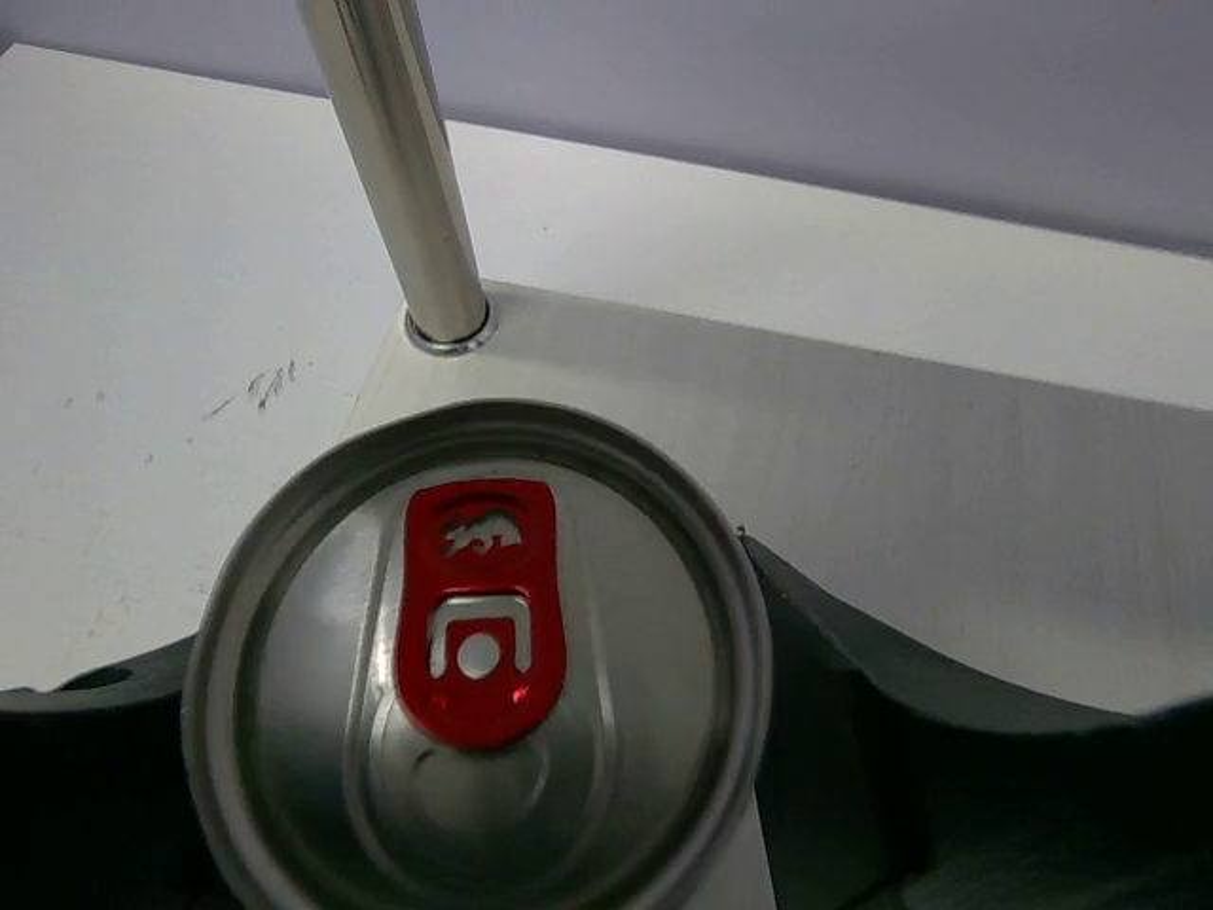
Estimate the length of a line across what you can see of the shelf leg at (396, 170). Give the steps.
True span ≈ 2.4 cm
Endpoints: (363, 182), (451, 152)
Span in the image = √((451 - 363)² + (182 - 152)²) = 93 px
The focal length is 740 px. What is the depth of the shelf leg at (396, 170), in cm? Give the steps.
Distance = focal length × true span / span in the image = 740 × 2.4 / 93 = 19.1 cm
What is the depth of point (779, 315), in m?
0.32
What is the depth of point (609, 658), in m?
0.08
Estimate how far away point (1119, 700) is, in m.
0.19
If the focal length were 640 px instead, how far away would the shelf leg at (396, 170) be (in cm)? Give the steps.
Distance = focal length × true span / span in the image = 640 × 2.4 / 93 = 16.5 cm
